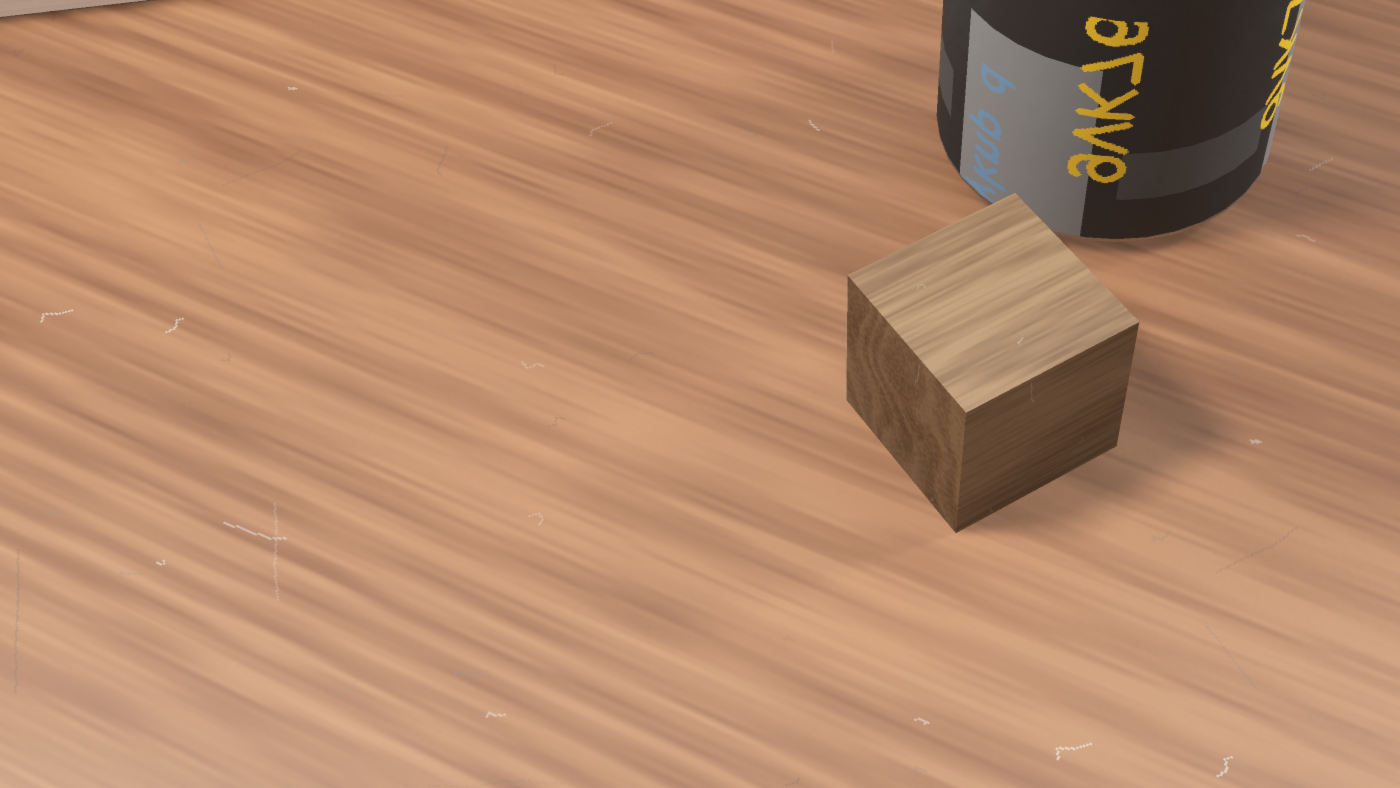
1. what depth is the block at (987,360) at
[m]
0.386 m
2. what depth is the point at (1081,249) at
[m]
0.453 m
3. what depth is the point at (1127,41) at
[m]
0.403 m
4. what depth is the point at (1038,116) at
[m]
0.427 m
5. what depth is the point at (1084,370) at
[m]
0.392 m
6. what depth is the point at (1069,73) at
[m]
0.414 m
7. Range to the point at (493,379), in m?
0.439 m
